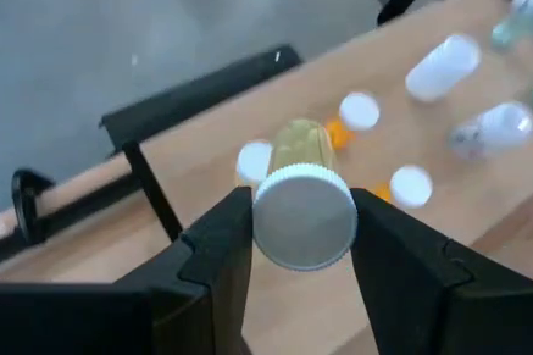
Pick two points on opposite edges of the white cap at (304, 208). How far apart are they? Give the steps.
Actual span ≈ 2.6 cm
Edges: (304, 164), (304, 270)
Apparent span = 270 − 164 = 106 px
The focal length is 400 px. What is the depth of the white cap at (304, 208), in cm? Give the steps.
Distance = focal length × actual span ÷ apparent span = 400 × 2.6 ÷ 106 = 9.8 cm
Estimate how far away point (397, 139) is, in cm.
33.2
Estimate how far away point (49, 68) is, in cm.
132.4
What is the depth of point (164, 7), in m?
1.467
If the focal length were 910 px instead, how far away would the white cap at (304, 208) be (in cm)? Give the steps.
Distance = focal length × actual span ÷ apparent span = 910 × 2.6 ÷ 106 = 22.3 cm
